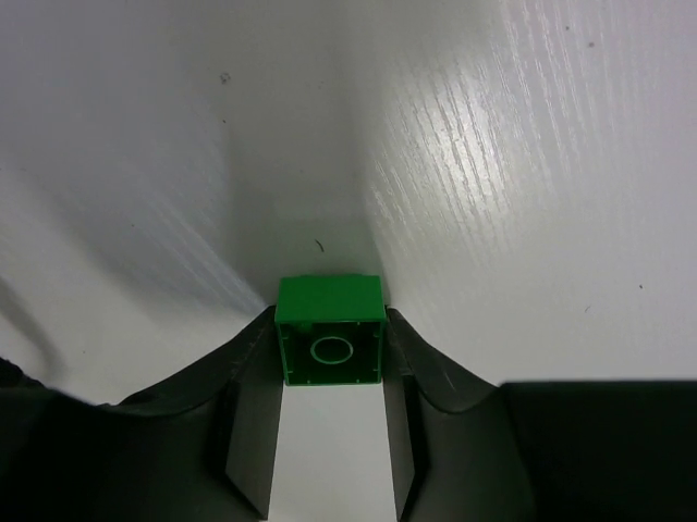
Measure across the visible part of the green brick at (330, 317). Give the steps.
True size ≈ 3.5 cm
Edges: (329, 277), (332, 383)
Size in pixels = √((332 − 329)² + (383 − 277)²) = 106 px
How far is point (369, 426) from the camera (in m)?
0.200
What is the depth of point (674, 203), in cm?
12.9
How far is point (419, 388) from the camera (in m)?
0.077
